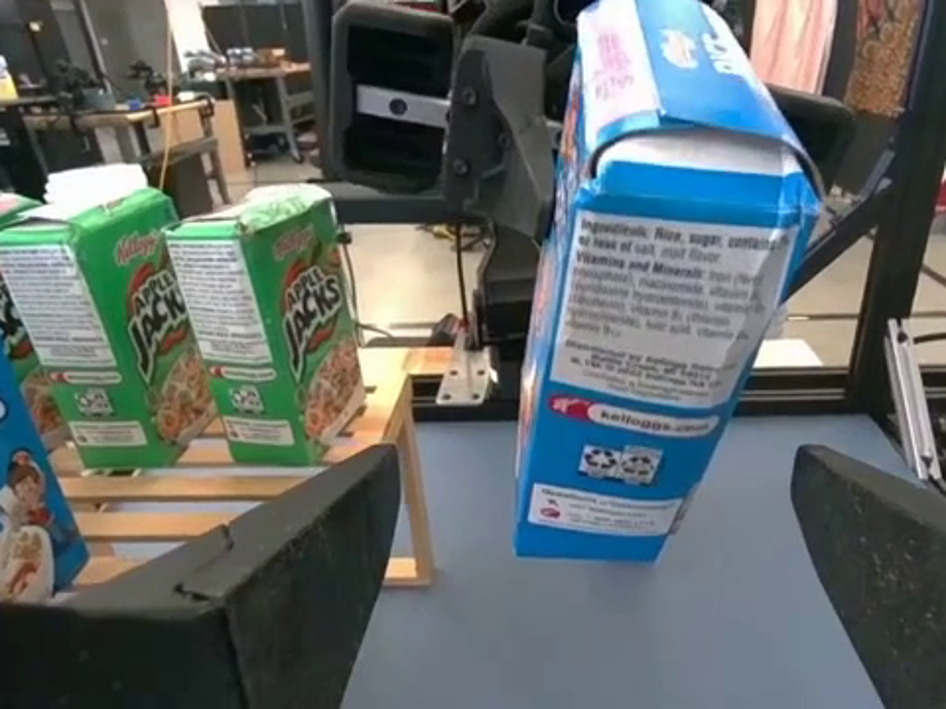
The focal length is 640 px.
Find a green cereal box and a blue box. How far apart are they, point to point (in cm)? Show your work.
Green cereal box: at (83, 255), depth ≈ 26.4 cm
Blue box: at (686, 209), depth ≈ 8.6 cm
Offset in the image plane ≈ 21.2 cm
Depth offset = 26.4 − 8.6 = 17.8 cm
Distance = √(offset in the image plane² + depth offset²) = √(21.2² + 17.8²) = 27.7 cm
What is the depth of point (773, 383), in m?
0.685
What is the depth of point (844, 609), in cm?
9.2
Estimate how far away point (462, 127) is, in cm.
20.9
